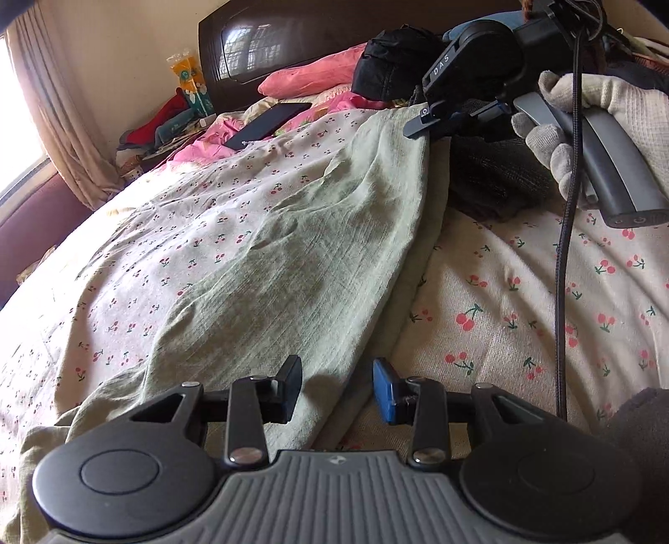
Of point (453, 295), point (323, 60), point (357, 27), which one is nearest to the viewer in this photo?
point (453, 295)

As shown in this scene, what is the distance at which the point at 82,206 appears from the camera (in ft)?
4.564

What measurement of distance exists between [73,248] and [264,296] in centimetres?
73.9

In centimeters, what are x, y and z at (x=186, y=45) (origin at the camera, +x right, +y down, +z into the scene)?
(-80.3, -130.6, 112.9)

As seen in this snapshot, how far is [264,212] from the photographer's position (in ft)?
1.036

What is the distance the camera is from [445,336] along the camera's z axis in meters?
0.175

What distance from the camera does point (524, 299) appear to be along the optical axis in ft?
0.594

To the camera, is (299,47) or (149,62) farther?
(149,62)

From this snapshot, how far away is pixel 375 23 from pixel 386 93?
0.572 metres

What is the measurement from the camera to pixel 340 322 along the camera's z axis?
17.0 cm

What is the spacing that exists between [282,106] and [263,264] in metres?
0.785

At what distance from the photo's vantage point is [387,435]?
14.4cm

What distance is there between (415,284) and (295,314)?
0.264 ft

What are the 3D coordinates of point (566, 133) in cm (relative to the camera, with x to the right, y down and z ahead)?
(12.8, -8.8, 12.2)

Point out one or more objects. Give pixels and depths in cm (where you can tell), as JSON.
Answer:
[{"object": "cherry-print bedsheet", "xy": [523, 301], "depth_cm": 18.0}, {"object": "black tablet", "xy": [268, 126], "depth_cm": 71.7}, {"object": "cable", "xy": [564, 251]}]

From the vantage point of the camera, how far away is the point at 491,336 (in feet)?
0.540

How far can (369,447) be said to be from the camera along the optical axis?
14.1cm

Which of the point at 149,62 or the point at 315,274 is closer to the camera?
the point at 315,274
